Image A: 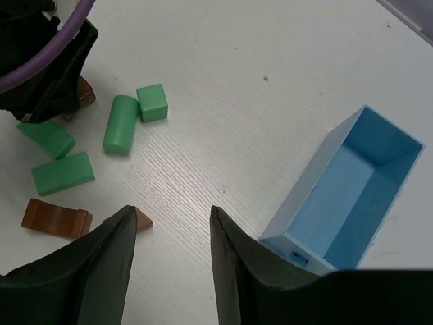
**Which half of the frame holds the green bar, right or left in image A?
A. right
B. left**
B

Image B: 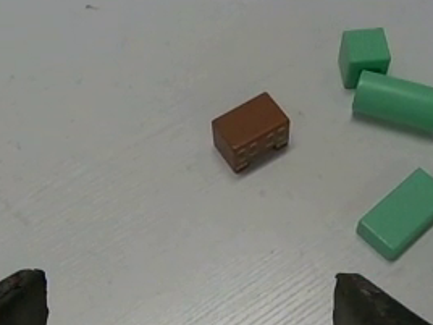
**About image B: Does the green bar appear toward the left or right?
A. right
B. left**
A

